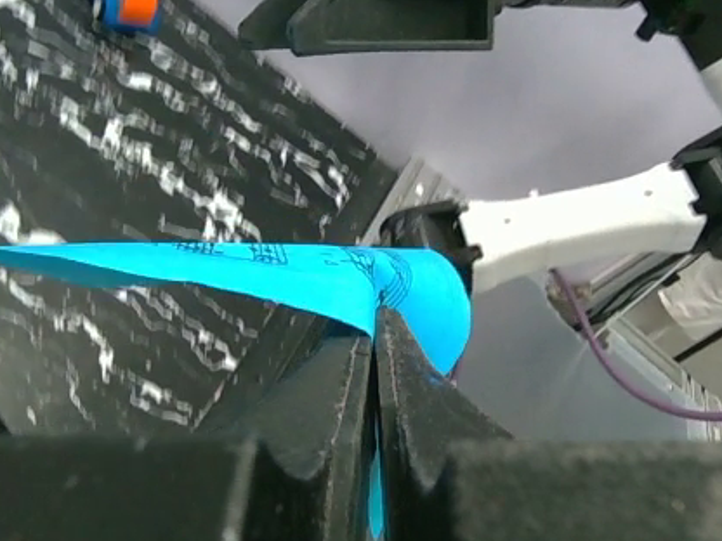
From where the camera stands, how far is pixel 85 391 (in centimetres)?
46.8

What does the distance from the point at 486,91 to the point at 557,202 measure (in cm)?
27.0

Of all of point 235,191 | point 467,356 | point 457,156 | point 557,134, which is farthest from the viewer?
point 457,156

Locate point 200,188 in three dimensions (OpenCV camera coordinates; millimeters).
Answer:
(-148, -76, 630)

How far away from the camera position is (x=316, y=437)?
3.07 inches

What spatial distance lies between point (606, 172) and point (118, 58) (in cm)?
54.9

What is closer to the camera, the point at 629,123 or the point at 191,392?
the point at 191,392

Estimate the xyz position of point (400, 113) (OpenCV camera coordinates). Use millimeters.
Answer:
(48, -190, 816)

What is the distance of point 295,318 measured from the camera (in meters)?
0.61

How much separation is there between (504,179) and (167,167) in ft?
1.39

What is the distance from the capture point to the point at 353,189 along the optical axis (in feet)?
2.50

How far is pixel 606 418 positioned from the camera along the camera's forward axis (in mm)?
799

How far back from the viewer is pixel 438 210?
1.858 ft

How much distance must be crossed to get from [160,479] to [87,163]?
1.934ft

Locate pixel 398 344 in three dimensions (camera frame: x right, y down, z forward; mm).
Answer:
(6, 12, 116)

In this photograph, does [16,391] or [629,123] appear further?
[629,123]

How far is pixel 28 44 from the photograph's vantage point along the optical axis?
60.4 centimetres

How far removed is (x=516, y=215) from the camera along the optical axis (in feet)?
1.82

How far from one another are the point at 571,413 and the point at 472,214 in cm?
32.6

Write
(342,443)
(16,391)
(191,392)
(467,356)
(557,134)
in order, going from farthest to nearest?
(557,134), (467,356), (191,392), (16,391), (342,443)

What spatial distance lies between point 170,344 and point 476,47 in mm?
348

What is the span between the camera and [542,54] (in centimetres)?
72.3

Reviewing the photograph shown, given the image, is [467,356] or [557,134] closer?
[467,356]
